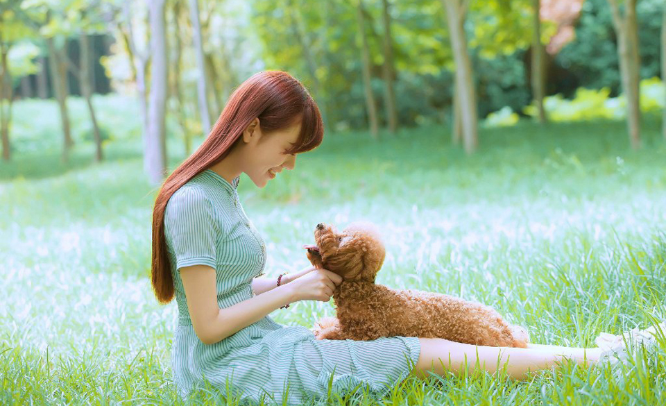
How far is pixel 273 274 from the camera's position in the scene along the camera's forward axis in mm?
4559

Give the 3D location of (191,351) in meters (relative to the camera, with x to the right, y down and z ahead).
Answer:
(-0.52, 0.55, 2.37)

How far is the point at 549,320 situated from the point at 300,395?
1465mm

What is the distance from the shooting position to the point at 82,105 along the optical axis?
1203 inches

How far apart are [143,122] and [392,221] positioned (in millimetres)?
8388

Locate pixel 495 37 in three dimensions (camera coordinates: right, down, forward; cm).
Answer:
(429, -435, 1695)

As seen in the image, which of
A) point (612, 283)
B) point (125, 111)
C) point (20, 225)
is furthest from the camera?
point (125, 111)

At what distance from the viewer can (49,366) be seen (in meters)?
2.96

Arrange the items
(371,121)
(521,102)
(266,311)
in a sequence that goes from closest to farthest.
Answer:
(266,311) → (371,121) → (521,102)

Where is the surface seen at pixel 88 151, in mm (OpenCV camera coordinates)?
(-8139, -1709, 21406)

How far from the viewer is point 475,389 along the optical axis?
2.33 meters

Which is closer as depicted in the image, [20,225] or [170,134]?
[20,225]

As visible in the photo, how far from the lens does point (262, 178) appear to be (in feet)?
7.93

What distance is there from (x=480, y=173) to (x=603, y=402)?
7257 mm

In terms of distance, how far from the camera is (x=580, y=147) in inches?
426

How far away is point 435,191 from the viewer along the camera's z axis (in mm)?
8047

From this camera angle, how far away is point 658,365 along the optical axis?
2350mm

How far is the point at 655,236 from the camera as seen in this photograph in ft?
12.4

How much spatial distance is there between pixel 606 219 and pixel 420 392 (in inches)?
131

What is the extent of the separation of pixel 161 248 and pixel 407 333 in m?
0.96

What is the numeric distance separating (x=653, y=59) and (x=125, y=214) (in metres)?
20.7

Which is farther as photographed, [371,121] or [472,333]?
[371,121]

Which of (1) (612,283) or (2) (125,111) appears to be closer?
(1) (612,283)
